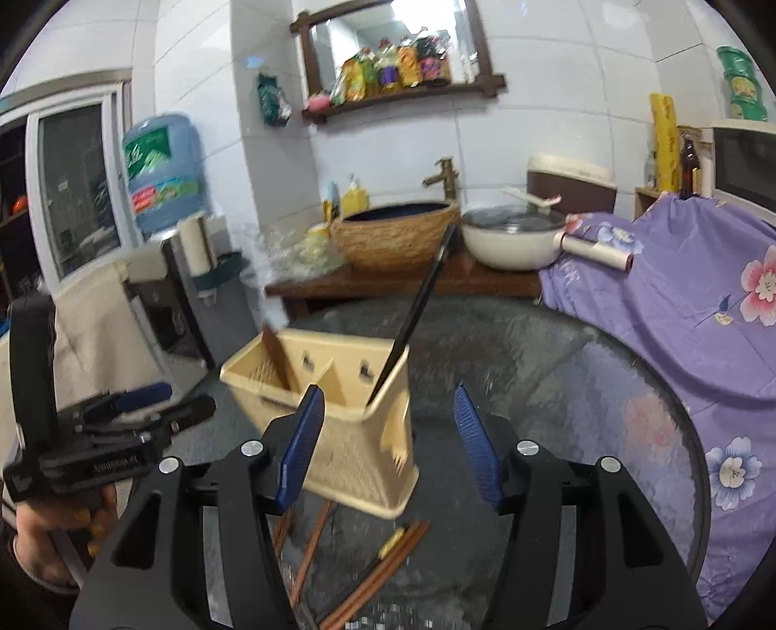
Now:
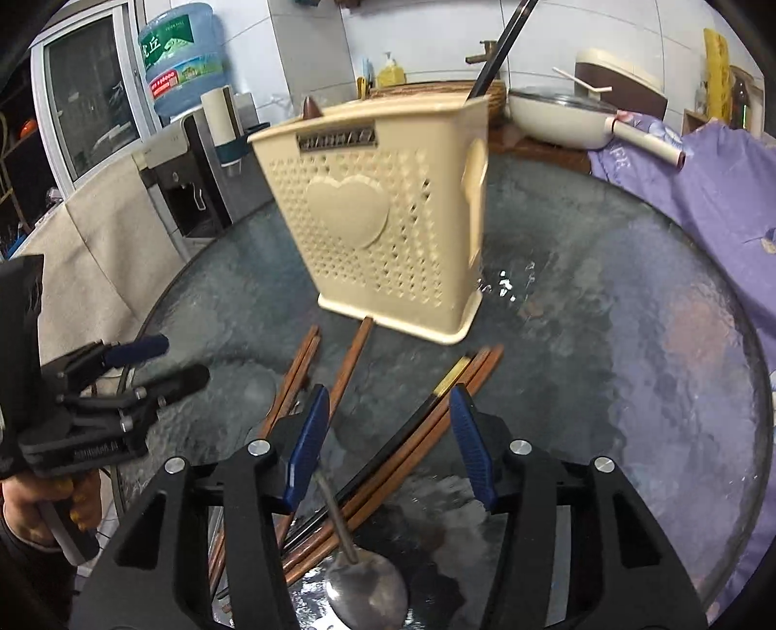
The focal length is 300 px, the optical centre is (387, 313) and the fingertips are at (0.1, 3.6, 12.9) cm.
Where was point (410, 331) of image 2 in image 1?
[360, 508]
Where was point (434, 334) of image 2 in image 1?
[378, 510]
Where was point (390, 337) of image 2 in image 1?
[346, 512]
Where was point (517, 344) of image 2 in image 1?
[449, 510]
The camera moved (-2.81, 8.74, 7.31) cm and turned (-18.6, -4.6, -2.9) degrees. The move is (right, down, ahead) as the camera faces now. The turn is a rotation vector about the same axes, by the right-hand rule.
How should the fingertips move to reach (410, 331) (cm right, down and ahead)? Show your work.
Match in image 1: (360, 508)
Lens distortion: too large to triangulate
Estimated depth ≈ 22.0 cm
Right of the camera = (x - centre x) * depth / focal length = (410 - 387) * 22.0 / 300 = 1.7 cm
Down from the camera = (y - centre y) * depth / focal length = (331 - 313) * 22.0 / 300 = 1.3 cm
From the fingertips = (right, down, depth) - fingertips = (1.7, 1.3, 22.0) - (0.1, 3.6, 12.9) = (1.6, -2.3, 9.1) cm
Between the fingers? no
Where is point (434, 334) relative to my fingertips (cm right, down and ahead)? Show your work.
Match in image 1: (378, 510)
Lens distortion: too large to triangulate
Estimated depth ≈ 21.2 cm
Right of the camera = (x - centre x) * depth / focal length = (434 - 387) * 21.2 / 300 = 3.3 cm
Down from the camera = (y - centre y) * depth / focal length = (334 - 313) * 21.2 / 300 = 1.5 cm
From the fingertips = (right, down, depth) - fingertips = (3.3, 1.5, 21.2) - (0.1, 3.6, 12.9) = (3.2, -2.1, 8.3) cm
Between the fingers? no
